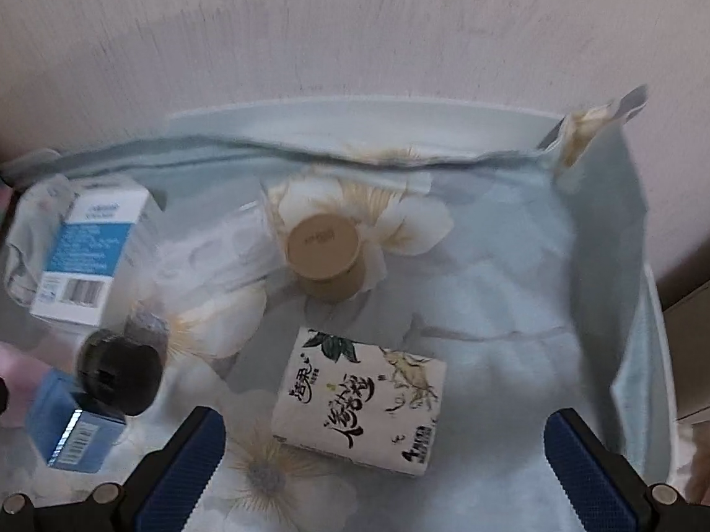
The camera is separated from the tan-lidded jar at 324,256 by 6 in.
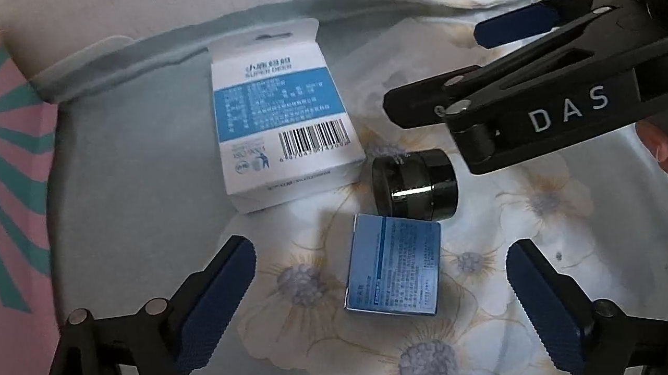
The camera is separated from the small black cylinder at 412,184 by 6 in.
